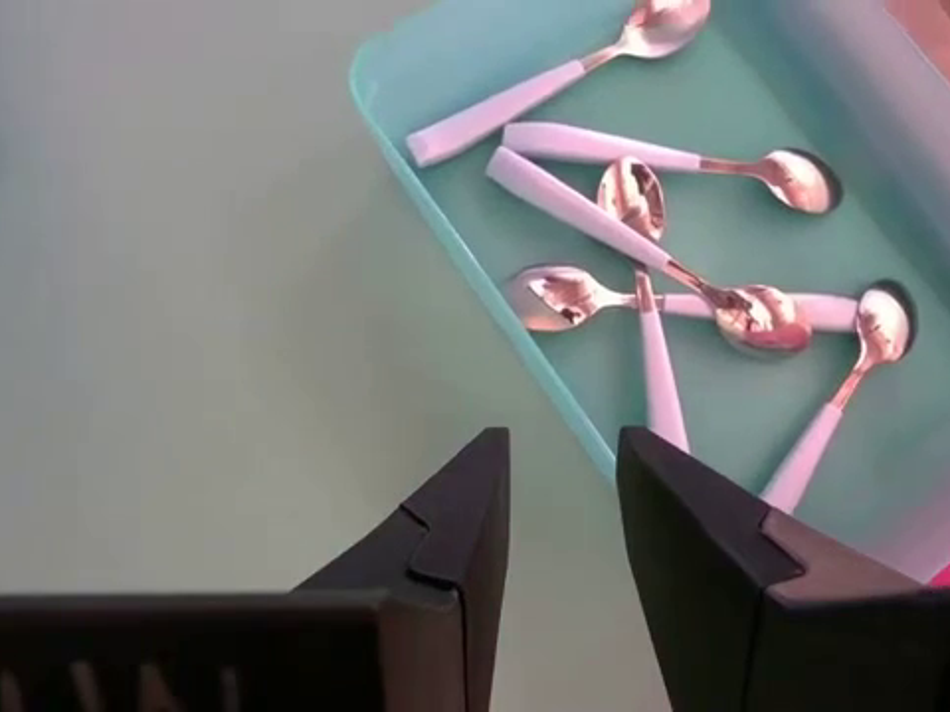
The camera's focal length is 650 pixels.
Prompt: Move the end effector until it points at the shiny silver metal spoon at [664, 30] — how far in each direction, sideways and vertical, in centimetres?
Response: Right by 5.5 centimetres; up by 9.2 centimetres

Prompt: Question for the scene: gripper goes 46 centimetres ahead in its facing direction — is the shiny silver metal spoon at [664, 30] still beyond it? Answer yes or no.
Response: No

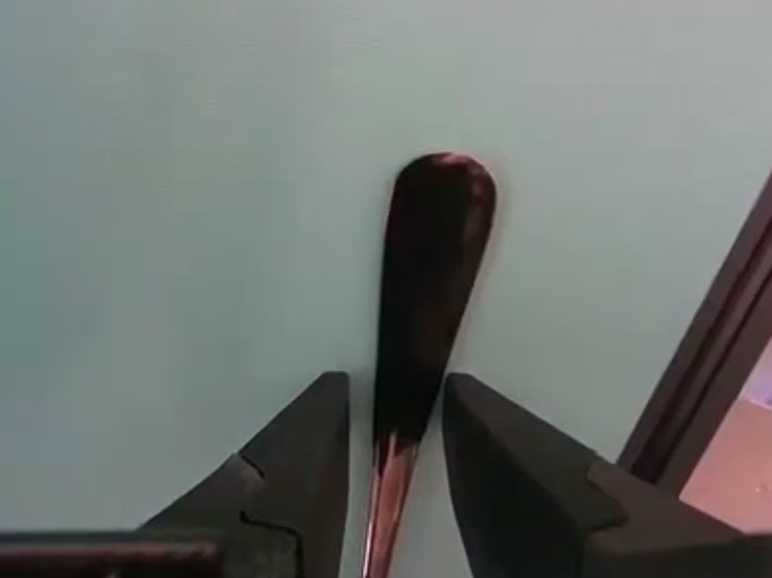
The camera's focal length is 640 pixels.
Prompt: Move the end effector until it points at the shiny metal spoon — how far in each direction, sideways and vertical, in centimetres?
Response: Right by 0.3 centimetres; up by 4.0 centimetres

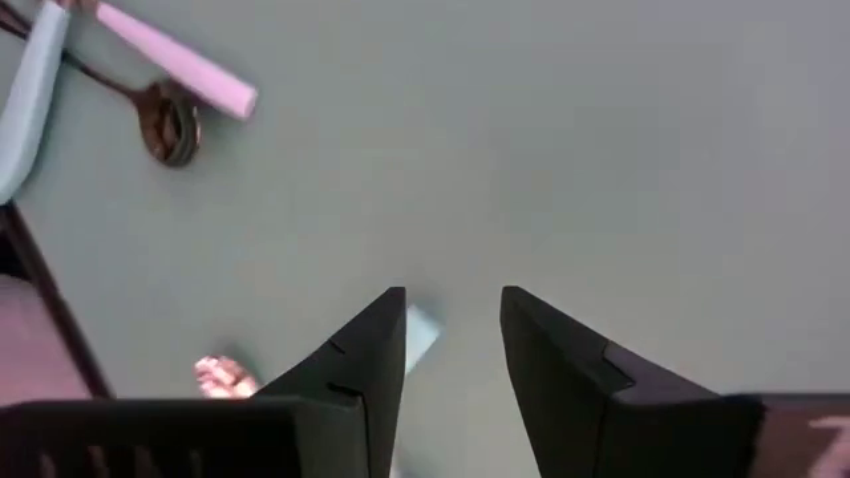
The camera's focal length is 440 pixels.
Prompt: Move the end effector until it points at the mint-teal plastic spoon handle — how far in each direction, sideways and vertical, in centimetres?
Response: Left by 20.1 centimetres; up by 4.8 centimetres

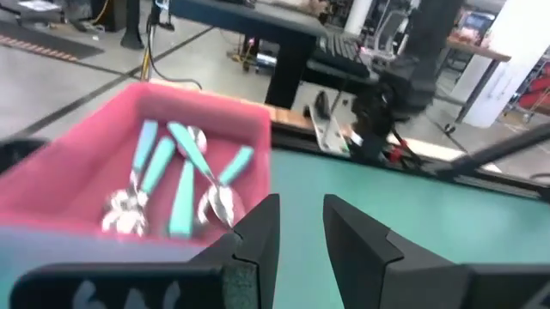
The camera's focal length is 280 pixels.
Prompt: Move the end effector until it points at the pale-handled spoon at [125, 220] — how far in each direction, sideways and vertical, in centimetres?
Response: Left by 14.4 centimetres; down by 7.9 centimetres

